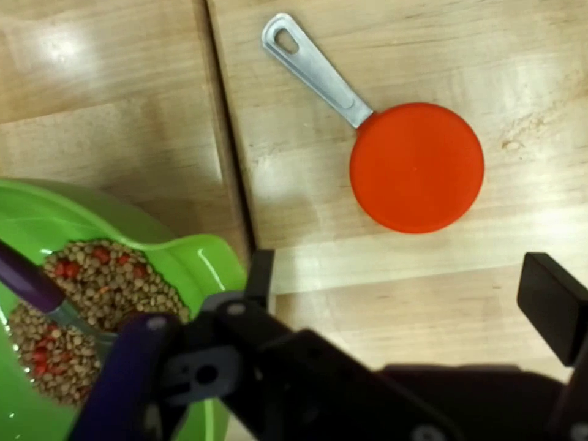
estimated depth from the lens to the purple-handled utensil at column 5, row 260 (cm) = 20.5
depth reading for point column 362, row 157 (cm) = 19.9
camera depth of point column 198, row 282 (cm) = 19.5
